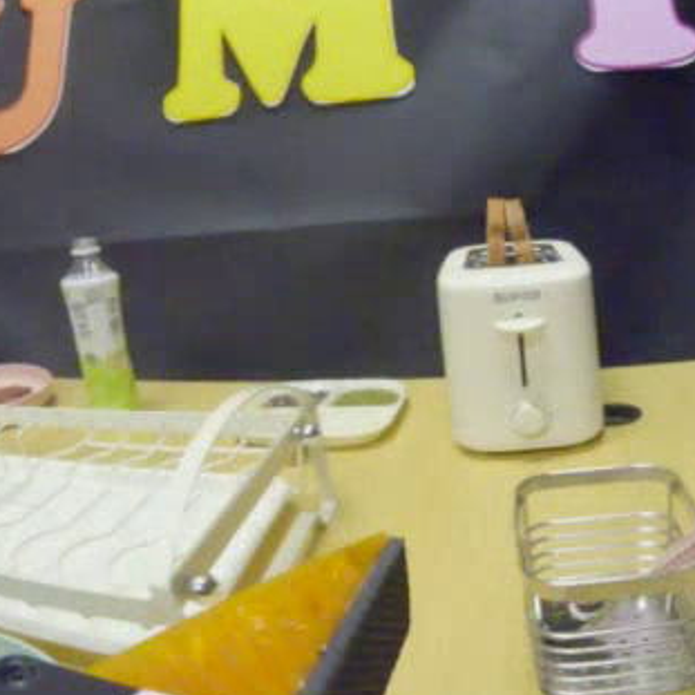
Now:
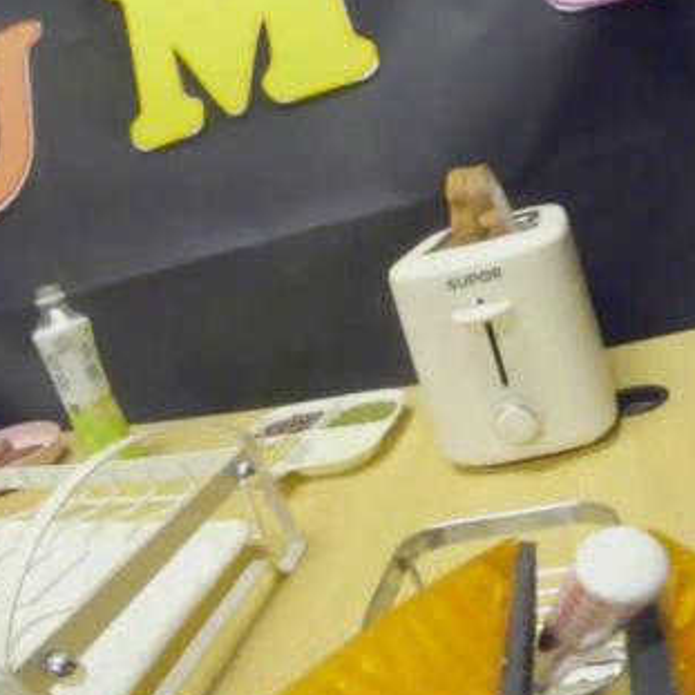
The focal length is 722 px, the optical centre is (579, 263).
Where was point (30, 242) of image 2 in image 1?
[38, 187]
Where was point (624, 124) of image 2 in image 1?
[621, 177]
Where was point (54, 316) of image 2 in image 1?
[88, 267]
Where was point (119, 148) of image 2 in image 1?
[148, 115]
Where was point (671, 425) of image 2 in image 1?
[643, 439]
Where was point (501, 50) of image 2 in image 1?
[527, 94]
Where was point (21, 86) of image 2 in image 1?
[58, 35]
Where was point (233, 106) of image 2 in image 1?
[269, 97]
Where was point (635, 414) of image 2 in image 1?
[615, 426]
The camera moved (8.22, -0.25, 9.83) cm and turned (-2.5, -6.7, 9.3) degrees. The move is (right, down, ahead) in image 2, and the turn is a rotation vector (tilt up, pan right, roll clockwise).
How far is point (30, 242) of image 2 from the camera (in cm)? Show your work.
In image 1: (38, 187)
Lens distortion: too large to triangulate
Depth ≈ 77.3 cm
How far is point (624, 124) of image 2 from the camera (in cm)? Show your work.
In image 1: (621, 177)
Lens distortion: too large to triangulate
Depth ≈ 78.6 cm
